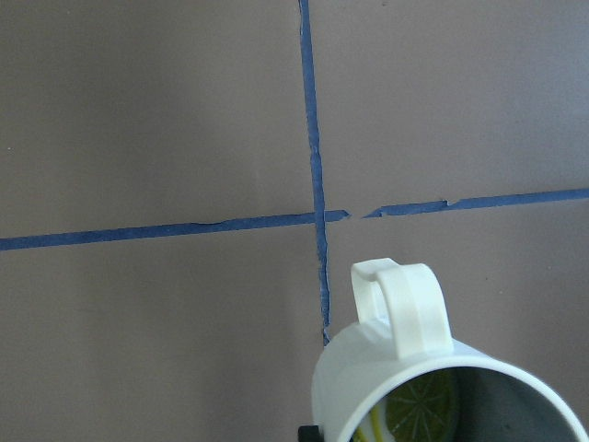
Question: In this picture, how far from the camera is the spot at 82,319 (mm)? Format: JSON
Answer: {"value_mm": 368}

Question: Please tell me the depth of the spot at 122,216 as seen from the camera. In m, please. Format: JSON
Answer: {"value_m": 0.365}

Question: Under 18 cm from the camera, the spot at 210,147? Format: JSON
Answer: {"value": false}

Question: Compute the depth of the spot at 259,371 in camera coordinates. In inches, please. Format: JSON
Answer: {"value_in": 15.5}

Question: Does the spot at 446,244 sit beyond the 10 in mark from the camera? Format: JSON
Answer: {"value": true}

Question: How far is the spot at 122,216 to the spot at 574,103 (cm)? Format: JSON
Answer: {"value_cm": 44.0}

